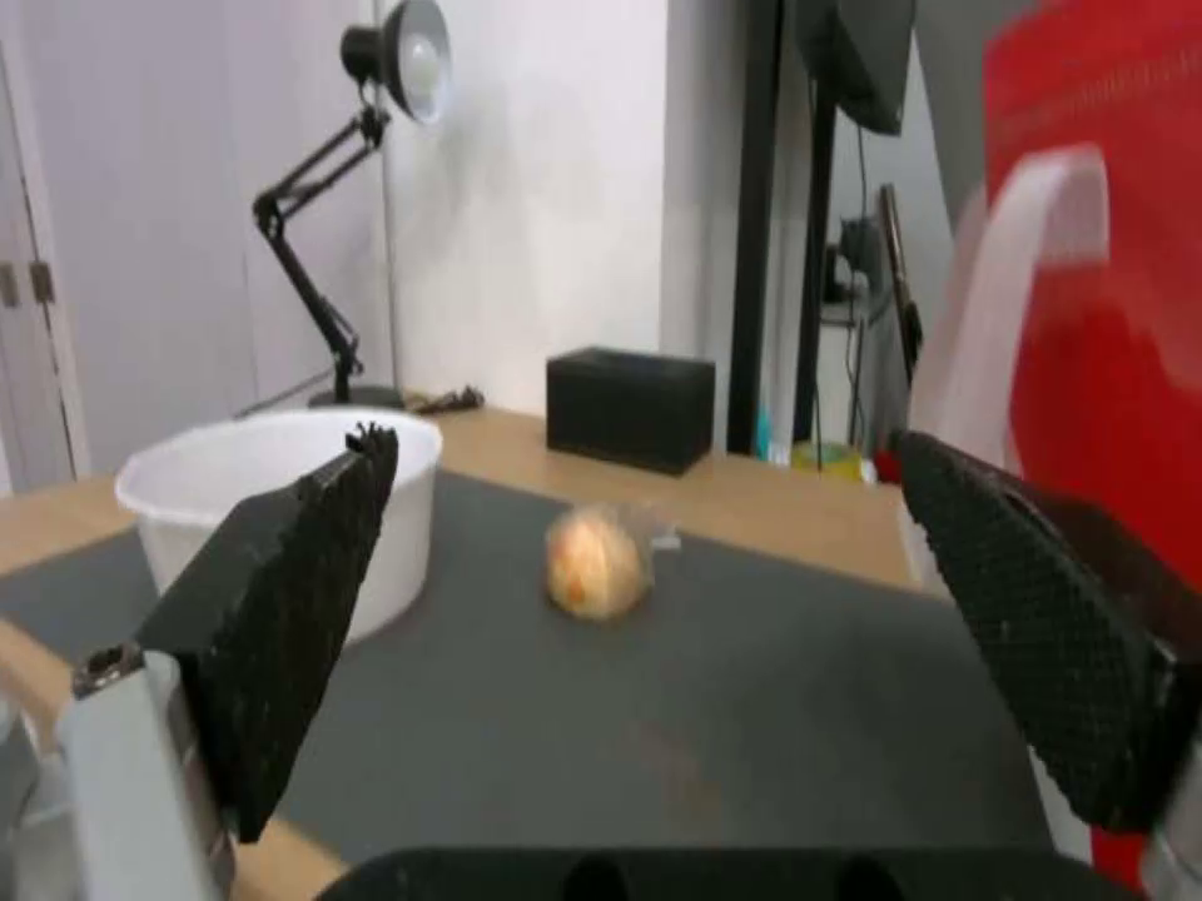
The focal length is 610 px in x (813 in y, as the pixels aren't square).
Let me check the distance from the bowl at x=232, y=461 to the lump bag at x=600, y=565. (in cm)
34cm.
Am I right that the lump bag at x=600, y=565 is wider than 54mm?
Yes.
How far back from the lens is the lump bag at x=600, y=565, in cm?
47cm.
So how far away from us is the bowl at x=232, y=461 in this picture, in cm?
53cm.
